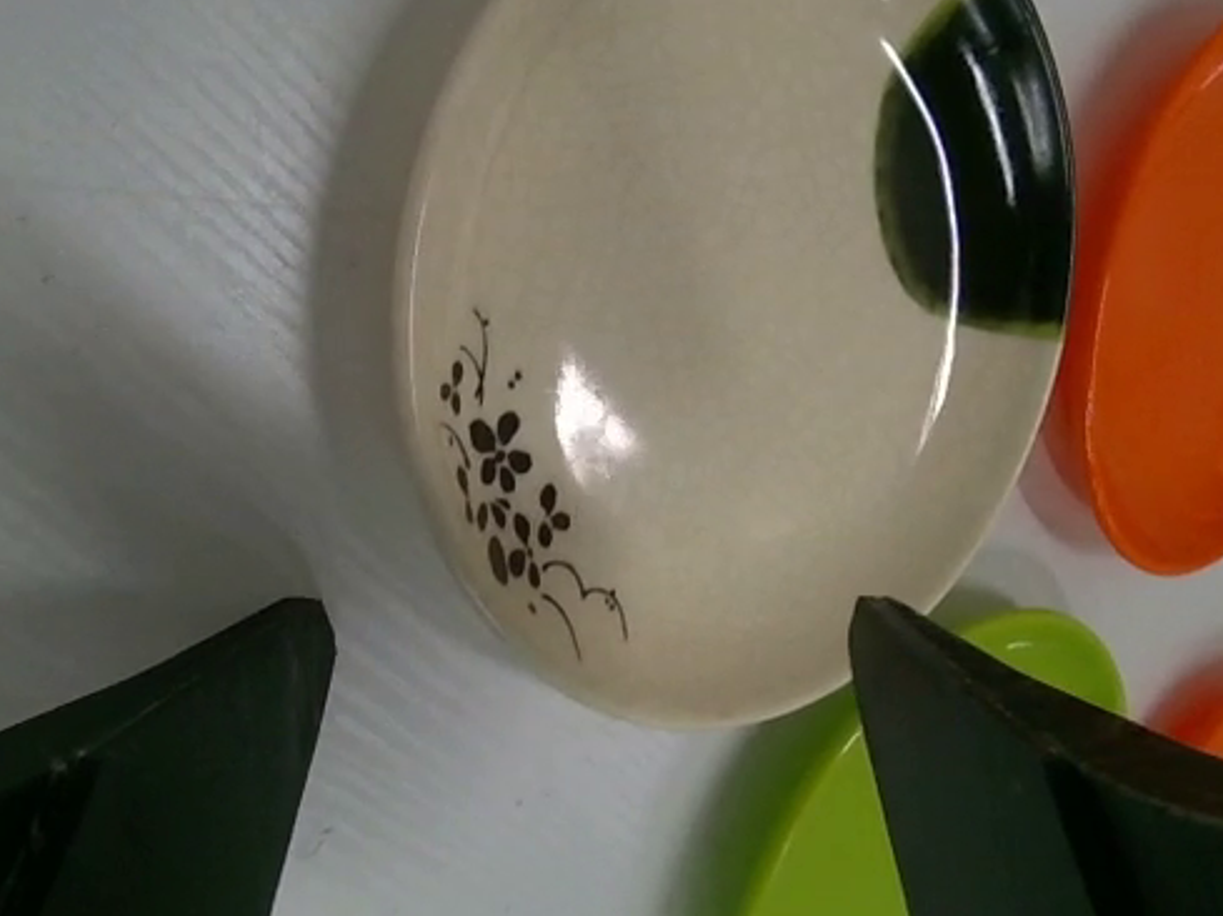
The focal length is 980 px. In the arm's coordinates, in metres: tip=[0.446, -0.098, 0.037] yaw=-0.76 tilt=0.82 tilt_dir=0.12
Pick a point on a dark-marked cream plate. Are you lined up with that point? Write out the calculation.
Dark-marked cream plate: pixel (691, 321)
Spot straight below the gripper: (530, 583)
Error right in the image ≈ 0.036 m
Error up in the image ≈ 0.040 m
Image right, in the arm's axes = (cos(yaw), sin(yaw)) = (cos(-0.76), sin(-0.76)) = (0.725, -0.689)
Image up, in the arm's axes = (-sin(yaw), cos(yaw)) = (0.689, 0.725)
Move = error right · image right + error up · image up = 0.036 · (0.725, -0.689) + 0.040 · (0.689, 0.725) = (0.054, 0.004) m
New position = tip + move = (0.446, -0.098) + (0.054, 0.004) = (0.500, -0.094) m
Length of the move = √(0.054² + 0.004²) = 0.054 m
Lined up (within 0.02 m)? 0.054 ≥ 0.02, so no
